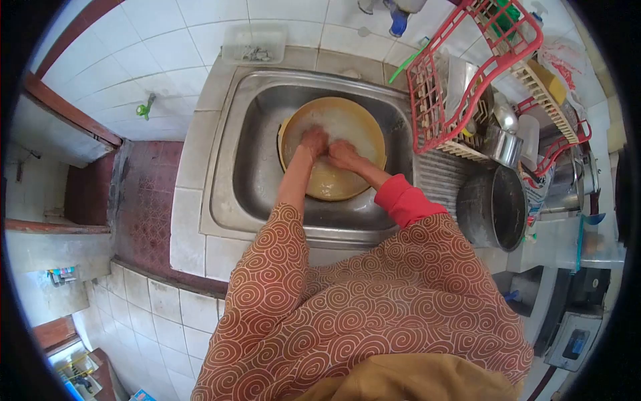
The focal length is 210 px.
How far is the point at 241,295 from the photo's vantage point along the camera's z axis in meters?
0.196

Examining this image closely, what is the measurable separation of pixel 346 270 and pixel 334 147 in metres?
0.287

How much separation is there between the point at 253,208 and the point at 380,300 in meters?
0.395

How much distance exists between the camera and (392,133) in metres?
0.587

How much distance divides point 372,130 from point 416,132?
0.397ft

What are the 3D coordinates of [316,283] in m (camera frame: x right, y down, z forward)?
(-0.004, 0.153, 0.335)

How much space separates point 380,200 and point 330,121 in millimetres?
263

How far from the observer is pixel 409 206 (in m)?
0.333

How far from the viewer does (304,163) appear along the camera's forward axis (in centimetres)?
40.9

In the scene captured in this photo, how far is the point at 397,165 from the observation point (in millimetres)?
572

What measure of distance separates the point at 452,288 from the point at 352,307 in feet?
0.436

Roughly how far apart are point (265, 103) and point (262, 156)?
6.12 inches

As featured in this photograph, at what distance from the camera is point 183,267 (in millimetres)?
378

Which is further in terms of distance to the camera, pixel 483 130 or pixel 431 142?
pixel 483 130

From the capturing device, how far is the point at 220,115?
433 mm

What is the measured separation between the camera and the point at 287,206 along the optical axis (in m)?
0.315

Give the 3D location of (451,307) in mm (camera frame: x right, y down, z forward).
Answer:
(150, 126, 169)

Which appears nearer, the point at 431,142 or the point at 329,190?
the point at 431,142

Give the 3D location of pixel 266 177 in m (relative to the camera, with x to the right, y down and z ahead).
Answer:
(-0.146, -0.052, 0.568)

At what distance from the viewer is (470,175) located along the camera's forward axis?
50.9 centimetres
